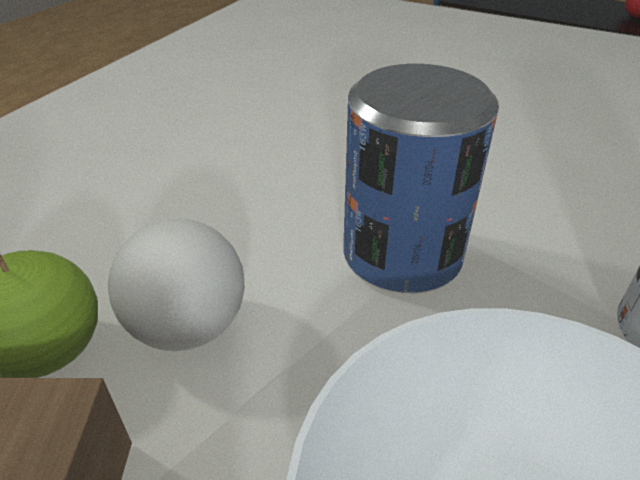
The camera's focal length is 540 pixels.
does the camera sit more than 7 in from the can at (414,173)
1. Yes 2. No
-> 1
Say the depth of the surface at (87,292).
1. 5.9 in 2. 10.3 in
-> 2
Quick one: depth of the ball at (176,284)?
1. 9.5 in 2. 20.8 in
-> 1
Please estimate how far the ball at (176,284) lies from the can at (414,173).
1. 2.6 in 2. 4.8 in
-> 2
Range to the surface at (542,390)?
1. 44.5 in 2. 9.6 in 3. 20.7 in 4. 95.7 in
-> 2
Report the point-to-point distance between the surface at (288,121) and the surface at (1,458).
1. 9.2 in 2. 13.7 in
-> 2
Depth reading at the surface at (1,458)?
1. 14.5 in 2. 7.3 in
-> 2
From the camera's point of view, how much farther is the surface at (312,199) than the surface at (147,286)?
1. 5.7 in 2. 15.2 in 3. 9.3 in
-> 1
